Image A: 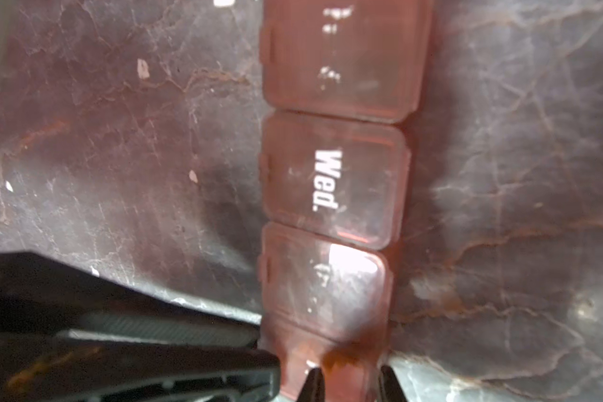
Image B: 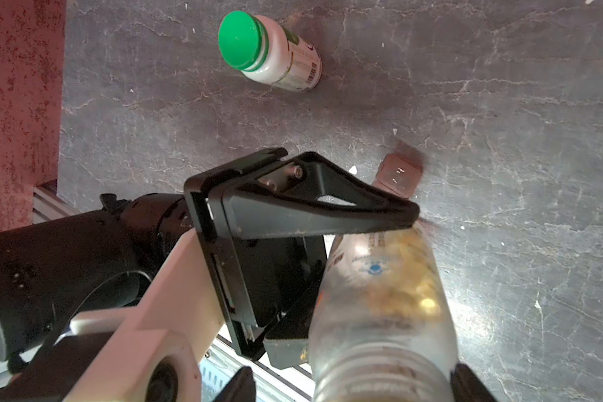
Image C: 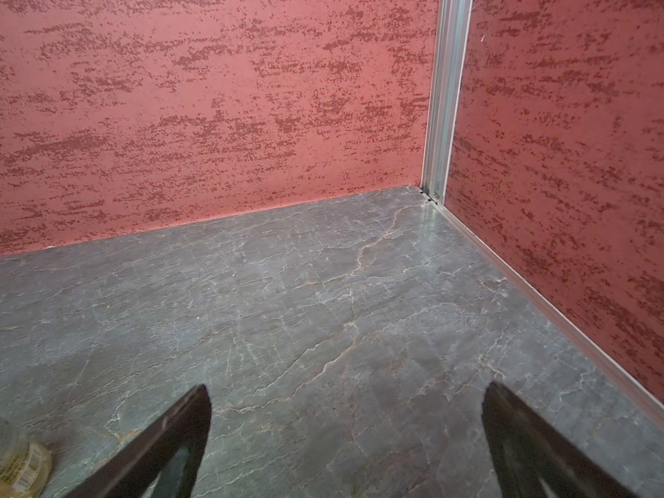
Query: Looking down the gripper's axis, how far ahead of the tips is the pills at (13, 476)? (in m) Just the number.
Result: 0.031
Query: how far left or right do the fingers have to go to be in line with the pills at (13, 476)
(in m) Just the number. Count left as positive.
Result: +0.195
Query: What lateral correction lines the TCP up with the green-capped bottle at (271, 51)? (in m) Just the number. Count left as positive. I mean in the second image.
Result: +0.059
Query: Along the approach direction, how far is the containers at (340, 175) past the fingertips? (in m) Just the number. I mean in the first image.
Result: 0.011
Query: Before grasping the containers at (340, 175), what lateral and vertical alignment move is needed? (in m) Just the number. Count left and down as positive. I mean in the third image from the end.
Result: +0.000, -0.058
